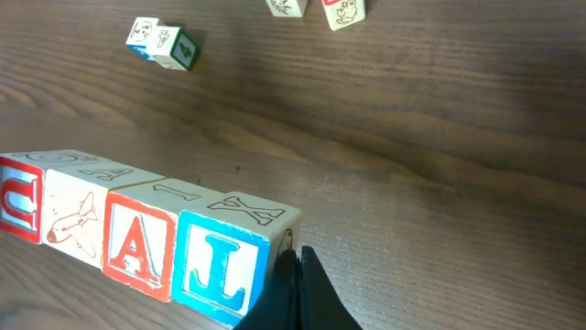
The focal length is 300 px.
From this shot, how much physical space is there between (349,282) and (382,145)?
0.10 m

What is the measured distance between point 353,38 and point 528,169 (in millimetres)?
157

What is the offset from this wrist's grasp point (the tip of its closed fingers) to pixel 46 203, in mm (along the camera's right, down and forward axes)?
(-88, -21, 11)

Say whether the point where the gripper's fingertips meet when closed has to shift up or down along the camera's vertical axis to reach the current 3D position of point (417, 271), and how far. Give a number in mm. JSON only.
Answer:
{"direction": "down", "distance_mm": 35}

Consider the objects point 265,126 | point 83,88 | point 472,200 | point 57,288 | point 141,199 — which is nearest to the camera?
point 141,199

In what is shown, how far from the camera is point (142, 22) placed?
284mm

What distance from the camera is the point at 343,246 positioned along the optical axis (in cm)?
20.9

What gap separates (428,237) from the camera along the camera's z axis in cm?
19.4

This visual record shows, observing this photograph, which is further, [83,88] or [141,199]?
[83,88]

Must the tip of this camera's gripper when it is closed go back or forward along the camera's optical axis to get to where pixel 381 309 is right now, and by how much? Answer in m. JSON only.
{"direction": "forward", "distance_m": 0.098}

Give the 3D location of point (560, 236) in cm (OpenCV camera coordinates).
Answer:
(16.0, 4.3, 17.4)

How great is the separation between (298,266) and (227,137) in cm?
19.3

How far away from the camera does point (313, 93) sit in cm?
24.5

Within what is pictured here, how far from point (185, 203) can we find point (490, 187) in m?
0.19

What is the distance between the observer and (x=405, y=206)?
20.3 centimetres

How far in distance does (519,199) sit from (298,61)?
189mm

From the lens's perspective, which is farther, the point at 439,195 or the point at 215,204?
the point at 439,195

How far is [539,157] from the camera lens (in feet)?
0.61

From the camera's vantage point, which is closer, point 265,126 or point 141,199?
point 141,199

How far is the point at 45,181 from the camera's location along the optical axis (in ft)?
0.35

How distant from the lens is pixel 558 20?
0.20 meters

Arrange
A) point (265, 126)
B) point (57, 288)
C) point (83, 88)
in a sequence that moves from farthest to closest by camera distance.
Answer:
point (83, 88) → point (57, 288) → point (265, 126)

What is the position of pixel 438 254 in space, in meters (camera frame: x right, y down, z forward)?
(0.095, 0.058, 0.191)

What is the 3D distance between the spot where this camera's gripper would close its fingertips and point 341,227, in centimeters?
12.4

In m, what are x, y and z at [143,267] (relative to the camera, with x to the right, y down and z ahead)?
(-0.046, 0.032, 0.092)

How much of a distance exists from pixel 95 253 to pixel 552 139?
251 mm

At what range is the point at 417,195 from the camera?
202mm
